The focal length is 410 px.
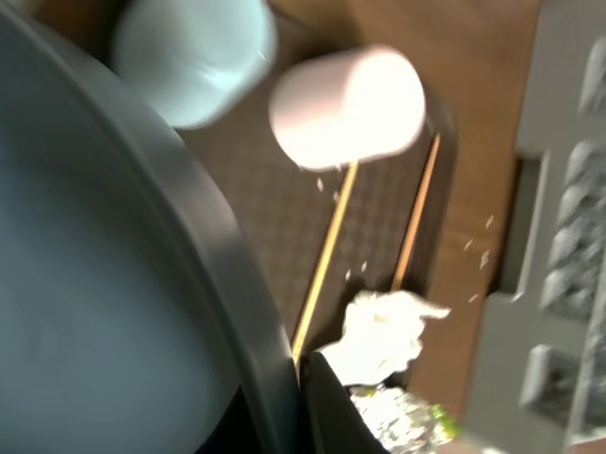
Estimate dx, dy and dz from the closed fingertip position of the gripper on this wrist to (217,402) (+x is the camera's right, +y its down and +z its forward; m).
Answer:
(-0.019, 0.014, 0.016)

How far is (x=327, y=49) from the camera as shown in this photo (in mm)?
307

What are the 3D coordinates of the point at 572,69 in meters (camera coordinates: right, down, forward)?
(0.256, -0.150, 0.394)

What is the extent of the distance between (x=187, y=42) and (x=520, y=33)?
0.37 metres

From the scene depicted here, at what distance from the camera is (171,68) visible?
0.19 meters

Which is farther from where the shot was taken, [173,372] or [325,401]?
[173,372]

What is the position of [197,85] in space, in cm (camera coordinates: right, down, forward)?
(-4.9, -6.6, 19.0)

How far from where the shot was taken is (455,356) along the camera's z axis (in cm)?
42.1

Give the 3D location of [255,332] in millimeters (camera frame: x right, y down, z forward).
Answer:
(-8, 18, 70)

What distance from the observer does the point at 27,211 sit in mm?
119

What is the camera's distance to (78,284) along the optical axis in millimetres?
121

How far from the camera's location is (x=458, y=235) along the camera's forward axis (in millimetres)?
401

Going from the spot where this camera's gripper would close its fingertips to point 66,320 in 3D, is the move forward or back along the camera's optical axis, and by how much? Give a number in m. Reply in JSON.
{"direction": "forward", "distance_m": 0.031}

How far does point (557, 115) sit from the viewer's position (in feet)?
1.31

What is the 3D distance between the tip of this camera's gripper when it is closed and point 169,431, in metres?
0.05

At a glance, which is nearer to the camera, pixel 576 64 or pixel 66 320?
pixel 66 320

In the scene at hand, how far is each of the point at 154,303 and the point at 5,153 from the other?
0.06 m

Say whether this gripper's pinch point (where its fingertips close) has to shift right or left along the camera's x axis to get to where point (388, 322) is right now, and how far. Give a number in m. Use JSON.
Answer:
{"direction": "right", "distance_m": 0.073}

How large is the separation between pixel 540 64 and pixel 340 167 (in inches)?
10.31

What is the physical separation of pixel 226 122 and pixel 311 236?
104 mm

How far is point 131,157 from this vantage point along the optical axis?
0.205 feet

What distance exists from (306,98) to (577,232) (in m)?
0.28

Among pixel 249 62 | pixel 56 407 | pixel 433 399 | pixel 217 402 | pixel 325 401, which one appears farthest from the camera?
pixel 433 399

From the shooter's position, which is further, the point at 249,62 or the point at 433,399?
the point at 433,399

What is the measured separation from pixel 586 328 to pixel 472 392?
0.13 meters

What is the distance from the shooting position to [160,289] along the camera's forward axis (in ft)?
0.36

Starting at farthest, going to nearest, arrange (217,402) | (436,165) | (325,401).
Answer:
(436,165) > (217,402) > (325,401)
